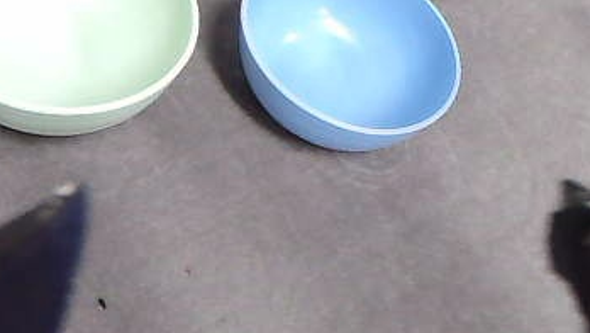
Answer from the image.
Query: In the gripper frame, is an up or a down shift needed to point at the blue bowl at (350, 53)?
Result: down
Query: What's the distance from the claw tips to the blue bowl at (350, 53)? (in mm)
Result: 375
